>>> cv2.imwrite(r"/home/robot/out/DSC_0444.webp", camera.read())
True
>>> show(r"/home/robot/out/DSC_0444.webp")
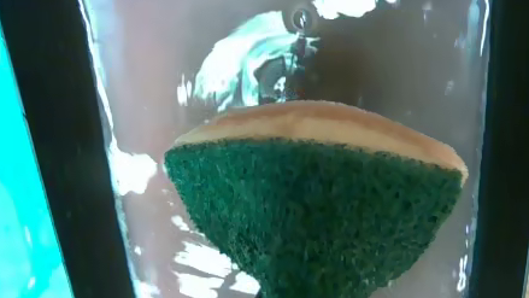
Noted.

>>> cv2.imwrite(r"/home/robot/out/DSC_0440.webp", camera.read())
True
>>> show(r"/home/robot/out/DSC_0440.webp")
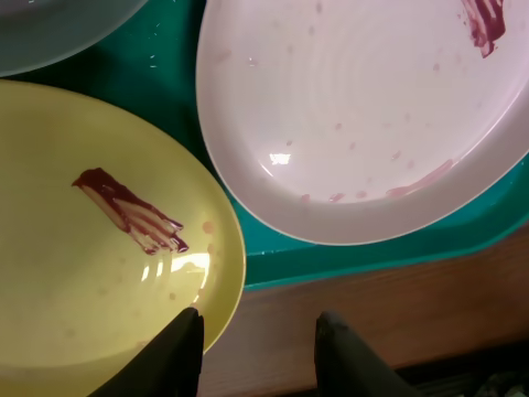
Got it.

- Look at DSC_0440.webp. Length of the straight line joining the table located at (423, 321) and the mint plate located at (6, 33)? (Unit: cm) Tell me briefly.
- Straight line: 36.2 cm.
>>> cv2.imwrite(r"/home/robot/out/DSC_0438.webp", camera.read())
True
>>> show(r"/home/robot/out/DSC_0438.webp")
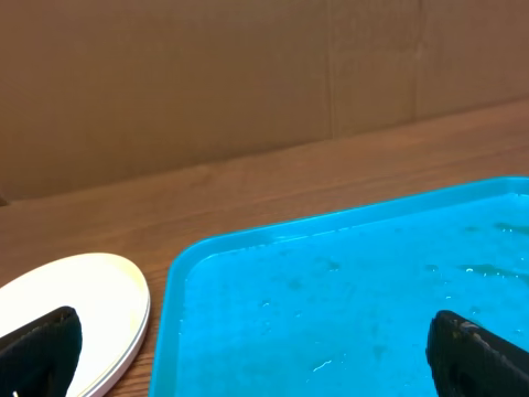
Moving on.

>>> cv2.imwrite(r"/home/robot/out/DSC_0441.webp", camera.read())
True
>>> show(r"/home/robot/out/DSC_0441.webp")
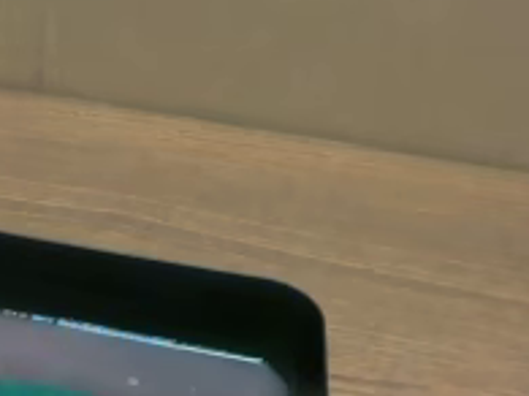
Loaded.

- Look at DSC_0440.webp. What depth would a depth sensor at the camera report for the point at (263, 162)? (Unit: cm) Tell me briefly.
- 17.8 cm from the camera.
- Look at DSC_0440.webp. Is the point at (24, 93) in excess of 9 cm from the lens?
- Yes.
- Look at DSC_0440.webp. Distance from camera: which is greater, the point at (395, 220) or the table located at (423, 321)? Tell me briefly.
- The farther one is the table located at (423, 321).
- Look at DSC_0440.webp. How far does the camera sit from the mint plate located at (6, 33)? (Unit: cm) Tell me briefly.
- I'd estimate 11.8 cm.
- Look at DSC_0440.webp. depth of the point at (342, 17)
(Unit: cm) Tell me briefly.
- It's roughly 14.8 cm from the lens.
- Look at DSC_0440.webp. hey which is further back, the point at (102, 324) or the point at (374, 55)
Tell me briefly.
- The point at (102, 324), by depth.
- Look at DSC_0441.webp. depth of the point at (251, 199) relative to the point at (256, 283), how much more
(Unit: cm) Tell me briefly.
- 15.8 cm behind.
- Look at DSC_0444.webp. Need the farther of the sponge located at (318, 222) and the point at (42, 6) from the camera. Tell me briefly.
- It's the point at (42, 6).
